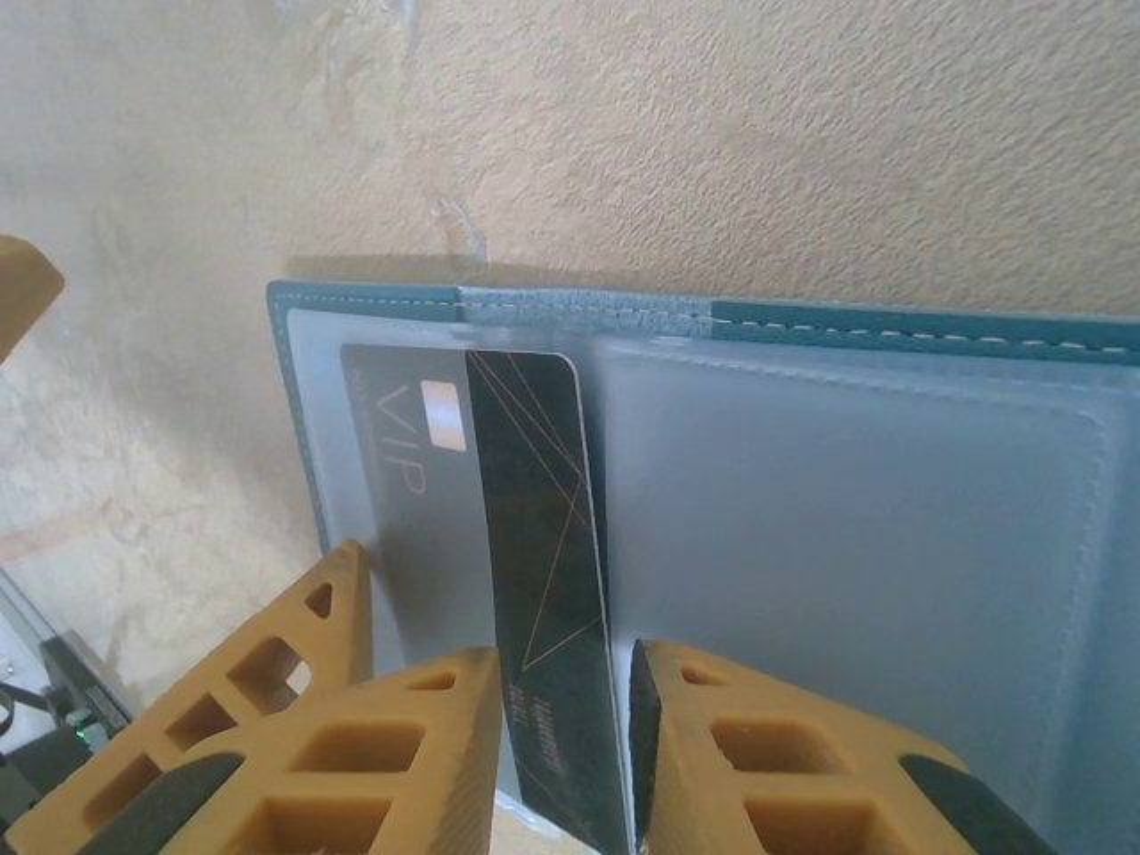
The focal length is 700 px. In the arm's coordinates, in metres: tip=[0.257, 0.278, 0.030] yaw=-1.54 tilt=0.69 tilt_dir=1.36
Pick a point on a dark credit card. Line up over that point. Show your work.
Dark credit card: pixel (535, 535)
Going straight down, the gripper lands at: (614, 641)
Gap right in the image ≈ -0.014 m
Gap up in the image ≈ 0.013 m
Image right, in the arm's axes = (cos(yaw), sin(yaw)) = (cos(-1.54), sin(-1.54)) = (0.031, -1.000)
Image up, in the arm's axes = (-sin(yaw), cos(yaw)) = (1.000, 0.031)
Move = gap right · image right + gap up · image up = -0.014 · (0.031, -1.000) + 0.013 · (1.000, 0.031) = (0.013, 0.014) m
Goal = tip + move = (0.257, 0.278) + (0.013, 0.014) = (0.270, 0.292) m
Length of the move = √(0.013² + 0.014²) = 0.019 m
Lined up before moving (within 0.02 m)? 0.019 < 0.02, so yes
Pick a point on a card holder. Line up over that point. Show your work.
Card holder: pixel (855, 535)
Going straight down, the gripper lands at: (614, 641)
Gap right in the image ≈ 0.030 m
Gap up in the image ≈ 0.025 m
Image right, in the arm's axes = (cos(yaw), sin(yaw)) = (cos(-1.54), sin(-1.54)) = (0.031, -1.000)
Image up, in the arm's axes = (-sin(yaw), cos(yaw)) = (1.000, 0.031)
Move = gap right · image right + gap up · image up = 0.030 · (0.031, -1.000) + 0.025 · (1.000, 0.031) = (0.026, -0.029) m
Goal = tip + move = (0.257, 0.278) + (0.026, -0.029) = (0.283, 0.249) m
Length of the move = √(0.026² + (-0.029)²) = 0.039 m
Lined up before moving (within 0.02 m)? 0.039 ≥ 0.02, so no
